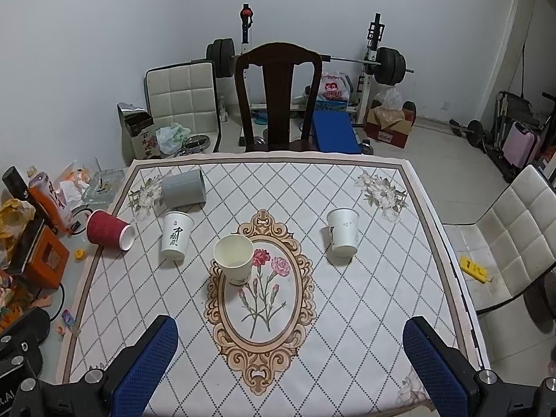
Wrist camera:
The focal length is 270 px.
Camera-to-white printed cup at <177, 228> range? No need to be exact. Around 55 cm.
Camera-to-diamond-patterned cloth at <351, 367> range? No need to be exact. Around 45 cm.
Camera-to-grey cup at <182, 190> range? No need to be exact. Around 61 cm.
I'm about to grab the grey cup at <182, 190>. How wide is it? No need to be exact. I'd estimate 8 cm.
